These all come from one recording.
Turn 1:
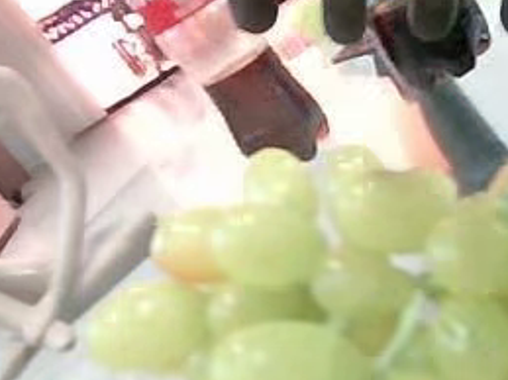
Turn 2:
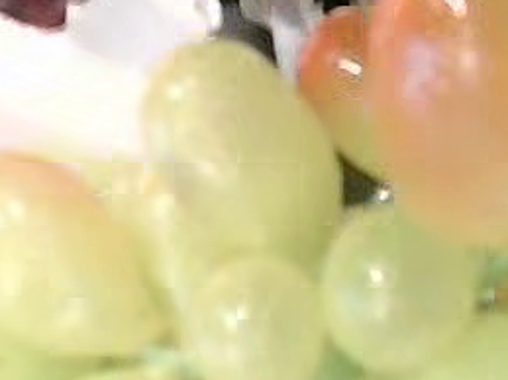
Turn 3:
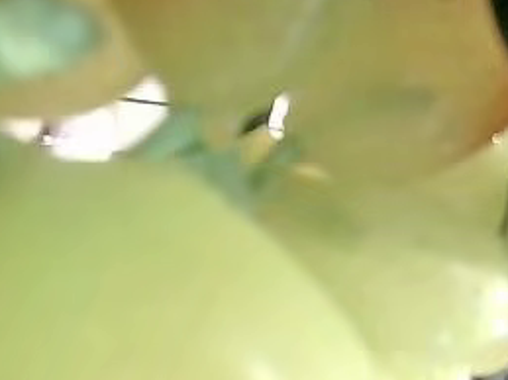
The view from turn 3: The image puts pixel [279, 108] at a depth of 4.2 in.
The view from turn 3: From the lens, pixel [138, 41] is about 4.1 in away.
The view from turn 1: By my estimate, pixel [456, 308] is 5.6 in from the camera.
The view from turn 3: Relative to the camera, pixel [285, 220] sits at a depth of 4.0 in.
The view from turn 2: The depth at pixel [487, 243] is 3.4 in.
